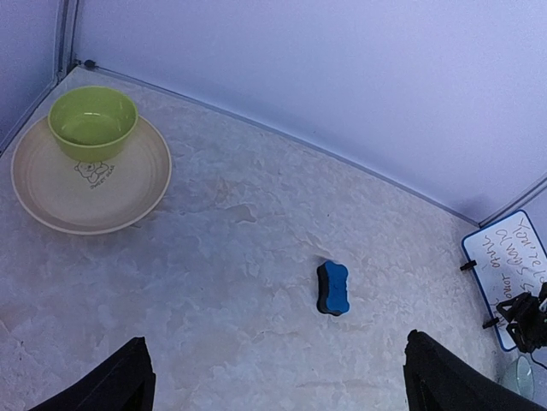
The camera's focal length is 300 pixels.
Question: A crop window starts centred on the image; to move it farther from the tan plate seen at 84,199, should it slide right or left?
Answer: right

Question: A person stands in front of the camera, facing it. Which of their hands, left or right, is nearer to the green bowl seen at 91,120?
Answer: right

Question: In a left-to-right scan of the image, is the green bowl seen at 91,120 met before or after the midpoint?
Answer: before

